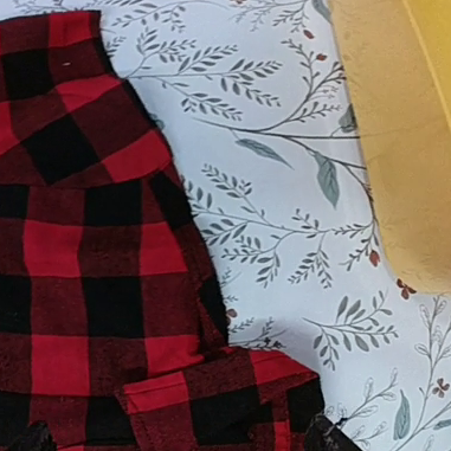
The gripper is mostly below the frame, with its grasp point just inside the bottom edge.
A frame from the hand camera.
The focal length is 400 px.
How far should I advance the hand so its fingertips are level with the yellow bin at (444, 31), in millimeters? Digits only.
260
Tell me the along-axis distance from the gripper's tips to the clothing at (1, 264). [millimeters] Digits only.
151
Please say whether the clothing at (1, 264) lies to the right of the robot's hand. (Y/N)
N
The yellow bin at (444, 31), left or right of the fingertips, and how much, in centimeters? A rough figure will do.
24 right
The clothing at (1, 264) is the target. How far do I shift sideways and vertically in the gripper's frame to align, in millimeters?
112 left and 35 down
